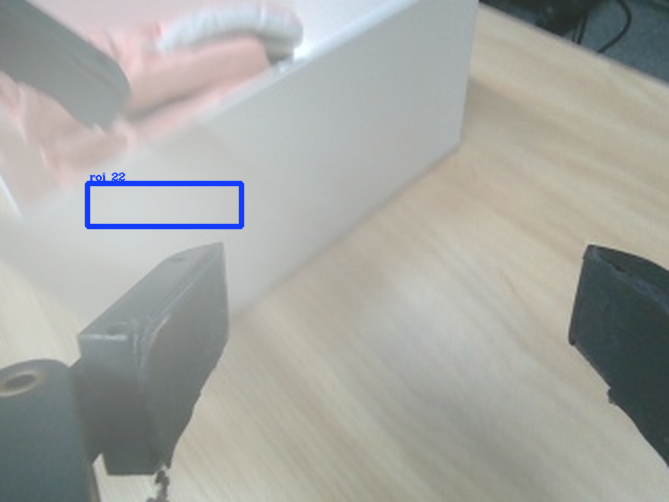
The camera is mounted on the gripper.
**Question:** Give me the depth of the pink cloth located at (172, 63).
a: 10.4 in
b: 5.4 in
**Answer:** a

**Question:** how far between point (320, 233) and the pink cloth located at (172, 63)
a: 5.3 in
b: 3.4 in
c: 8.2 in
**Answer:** a

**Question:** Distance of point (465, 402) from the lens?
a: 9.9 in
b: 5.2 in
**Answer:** a

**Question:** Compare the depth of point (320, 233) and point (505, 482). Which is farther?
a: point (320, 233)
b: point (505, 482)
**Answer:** a

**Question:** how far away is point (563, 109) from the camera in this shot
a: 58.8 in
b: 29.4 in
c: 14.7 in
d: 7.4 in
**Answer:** c

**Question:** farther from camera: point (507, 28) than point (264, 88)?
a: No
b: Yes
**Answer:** b

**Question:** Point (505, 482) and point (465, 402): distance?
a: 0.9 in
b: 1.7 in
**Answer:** b

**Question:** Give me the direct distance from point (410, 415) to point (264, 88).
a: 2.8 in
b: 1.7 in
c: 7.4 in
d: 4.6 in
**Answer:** c

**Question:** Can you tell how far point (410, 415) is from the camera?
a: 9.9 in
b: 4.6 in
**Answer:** a

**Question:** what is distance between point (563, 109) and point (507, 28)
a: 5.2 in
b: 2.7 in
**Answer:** a

